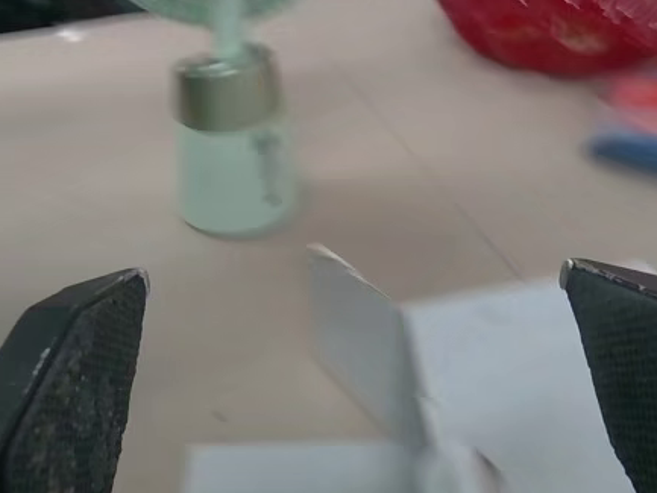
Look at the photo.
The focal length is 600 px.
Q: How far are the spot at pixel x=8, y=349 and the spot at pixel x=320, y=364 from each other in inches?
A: 9.0 inches
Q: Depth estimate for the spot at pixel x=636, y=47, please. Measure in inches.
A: 19.2 inches
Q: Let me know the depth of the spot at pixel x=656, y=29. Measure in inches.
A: 21.8 inches
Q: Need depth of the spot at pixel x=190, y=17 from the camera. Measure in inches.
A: 12.4 inches
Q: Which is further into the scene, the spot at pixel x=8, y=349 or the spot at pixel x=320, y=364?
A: The spot at pixel x=320, y=364
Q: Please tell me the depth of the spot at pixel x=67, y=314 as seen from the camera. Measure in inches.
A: 2.8 inches
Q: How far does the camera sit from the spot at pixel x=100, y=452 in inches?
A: 3.0 inches
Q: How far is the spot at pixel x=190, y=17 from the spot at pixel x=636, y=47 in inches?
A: 14.6 inches
